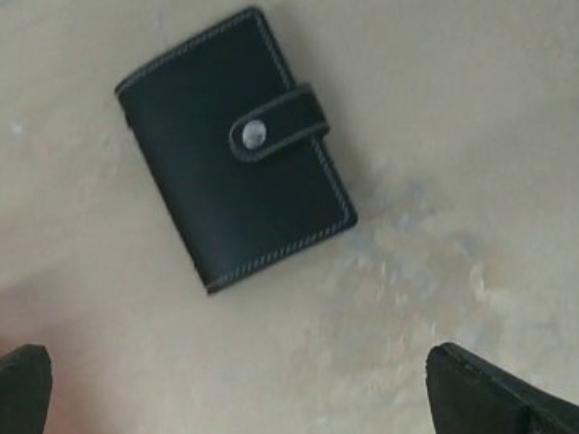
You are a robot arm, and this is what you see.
Q1. Jaw opening for the card holder near (229, 132)? [inches] Format: JSON
A1. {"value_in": 3.1}

